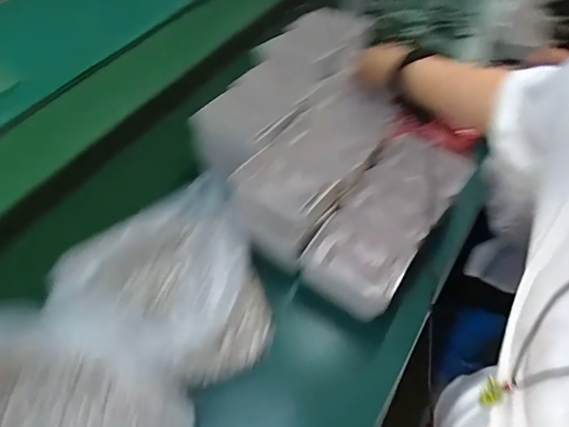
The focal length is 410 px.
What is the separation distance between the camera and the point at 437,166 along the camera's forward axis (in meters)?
0.627

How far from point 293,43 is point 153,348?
0.577 metres

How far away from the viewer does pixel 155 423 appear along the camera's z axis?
456 millimetres

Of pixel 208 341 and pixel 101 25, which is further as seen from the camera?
pixel 101 25

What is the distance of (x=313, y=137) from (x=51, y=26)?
0.974 m

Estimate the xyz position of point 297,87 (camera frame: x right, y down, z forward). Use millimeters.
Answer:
(22, -211, 685)

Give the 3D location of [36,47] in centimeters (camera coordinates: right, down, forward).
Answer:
(-73.8, -49.5, 122.2)

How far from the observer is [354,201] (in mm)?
611

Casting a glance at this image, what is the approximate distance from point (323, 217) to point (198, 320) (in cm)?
21.7

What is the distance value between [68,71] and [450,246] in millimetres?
1270

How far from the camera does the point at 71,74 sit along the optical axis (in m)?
1.330

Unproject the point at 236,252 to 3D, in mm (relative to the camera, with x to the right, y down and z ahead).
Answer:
(-66, 53, 562)

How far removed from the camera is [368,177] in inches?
25.03

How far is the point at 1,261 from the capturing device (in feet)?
2.140

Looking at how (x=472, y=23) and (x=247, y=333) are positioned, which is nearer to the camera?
(x=247, y=333)

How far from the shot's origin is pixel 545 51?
86.0 centimetres

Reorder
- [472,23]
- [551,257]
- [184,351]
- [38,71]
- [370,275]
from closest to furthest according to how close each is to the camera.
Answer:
[551,257] → [184,351] → [370,275] → [472,23] → [38,71]

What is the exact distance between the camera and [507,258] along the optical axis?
811 mm

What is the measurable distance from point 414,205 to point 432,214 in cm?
2.9

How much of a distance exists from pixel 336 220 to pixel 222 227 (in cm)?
16.3

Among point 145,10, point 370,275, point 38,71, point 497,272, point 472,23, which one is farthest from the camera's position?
point 38,71

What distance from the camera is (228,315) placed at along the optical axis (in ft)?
1.716

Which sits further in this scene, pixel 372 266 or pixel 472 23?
pixel 472 23
